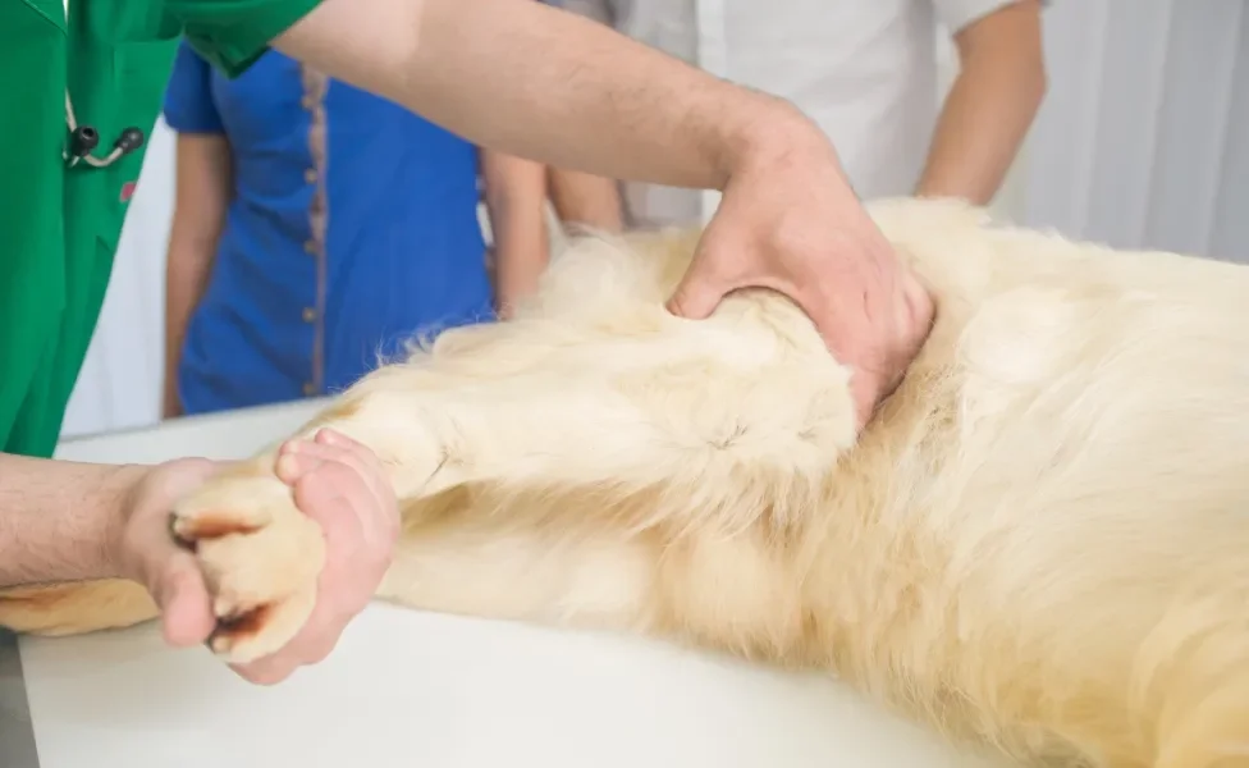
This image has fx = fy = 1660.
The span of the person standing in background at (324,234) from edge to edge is 0.39 meters.
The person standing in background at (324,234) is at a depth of 1.69 meters.
